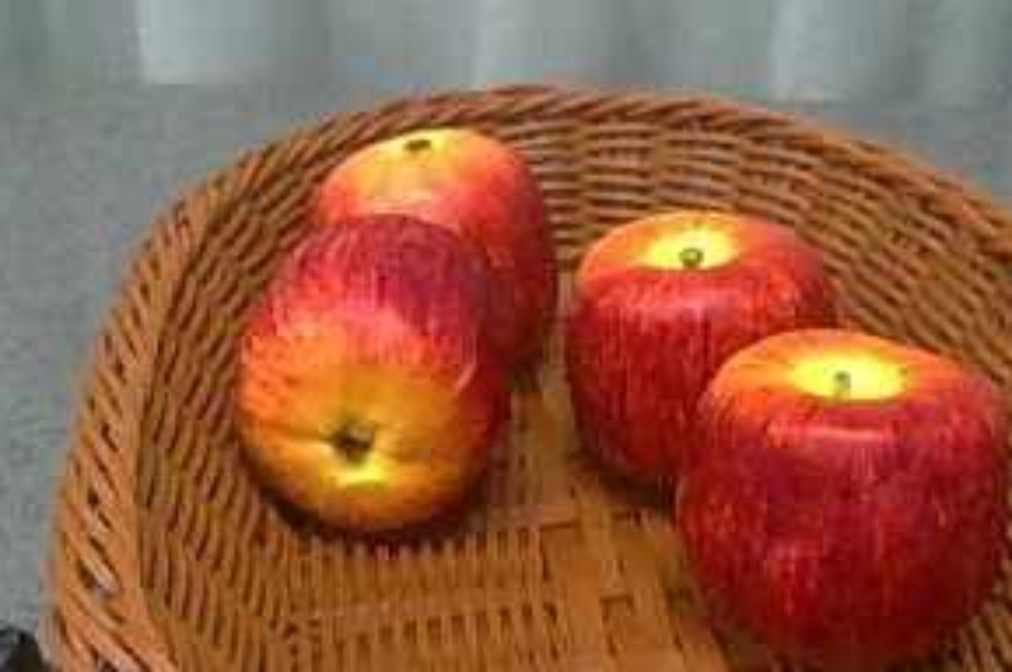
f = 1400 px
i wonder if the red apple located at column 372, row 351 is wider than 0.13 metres No.
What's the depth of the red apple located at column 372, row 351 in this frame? Maybe 31.1 centimetres.
